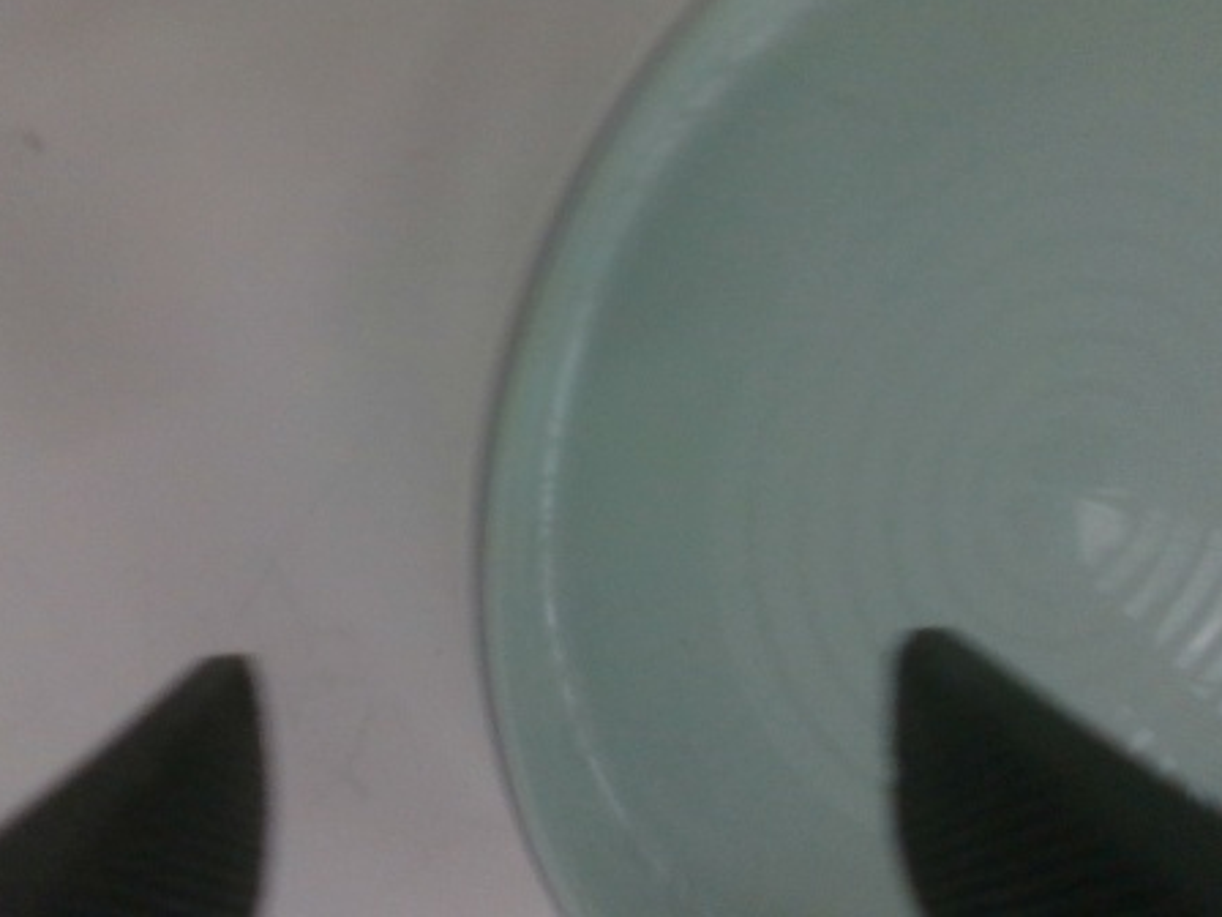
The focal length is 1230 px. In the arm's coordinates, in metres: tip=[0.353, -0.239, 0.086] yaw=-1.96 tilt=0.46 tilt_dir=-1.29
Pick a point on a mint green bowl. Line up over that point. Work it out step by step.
Mint green bowl: pixel (969, 353)
Going straight down, the gripper lands at: (448, 635)
Error right in the image ≈ 0.080 m
Error up in the image ≈ 0.034 m
Image right, in the arm's axes = (cos(yaw), sin(yaw)) = (cos(-1.96), sin(-1.96)) = (-0.379, -0.925)
Image up, in the arm's axes = (-sin(yaw), cos(yaw)) = (0.925, -0.379)
Move = error right · image right + error up · image up = 0.080 · (-0.379, -0.925) + 0.034 · (0.925, -0.379) = (0.001, -0.087) m
Target = tip + move = (0.353, -0.239) + (0.001, -0.087) = (0.354, -0.326) m
Length of the move = √(0.001² + (-0.087)²) = 0.087 m
Lined up before the move (within 0.02 m)? 0.087 ≥ 0.02, so no
